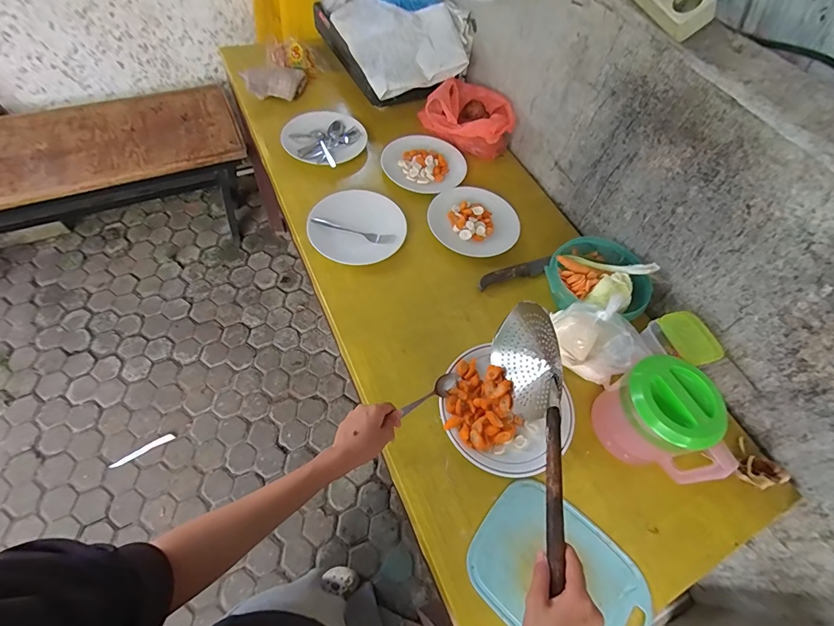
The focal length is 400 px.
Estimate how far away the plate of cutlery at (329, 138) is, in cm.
100.3
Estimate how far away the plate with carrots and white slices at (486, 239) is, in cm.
89.4
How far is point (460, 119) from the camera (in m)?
0.99
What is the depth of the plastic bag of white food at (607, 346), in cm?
70.6
